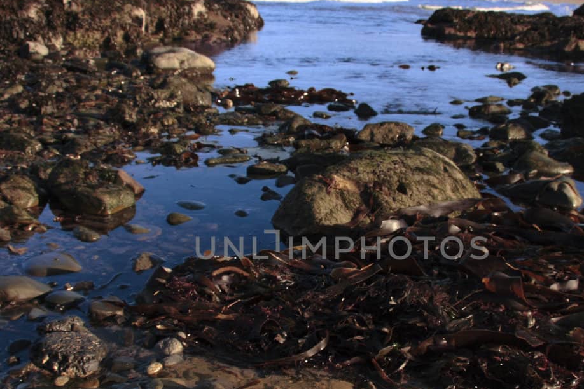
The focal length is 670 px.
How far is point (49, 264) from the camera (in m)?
4.312
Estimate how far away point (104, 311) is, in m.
3.703
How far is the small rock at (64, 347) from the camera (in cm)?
319.9
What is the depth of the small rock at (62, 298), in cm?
386.9
